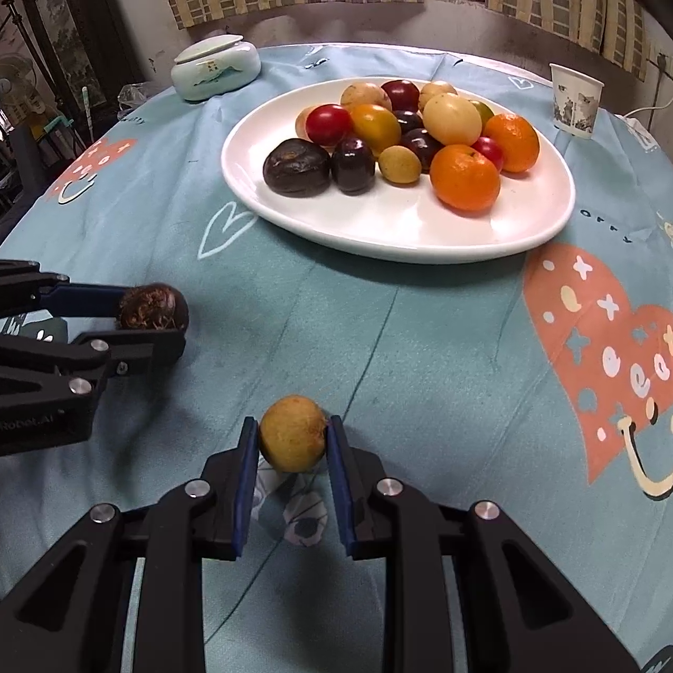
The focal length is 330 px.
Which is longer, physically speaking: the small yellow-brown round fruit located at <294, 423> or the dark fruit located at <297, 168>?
the dark fruit

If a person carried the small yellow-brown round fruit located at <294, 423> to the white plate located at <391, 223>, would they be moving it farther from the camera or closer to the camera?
farther

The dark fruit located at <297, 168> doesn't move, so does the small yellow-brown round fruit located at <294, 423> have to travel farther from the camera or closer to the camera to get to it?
farther

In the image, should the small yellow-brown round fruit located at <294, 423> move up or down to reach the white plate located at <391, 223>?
up

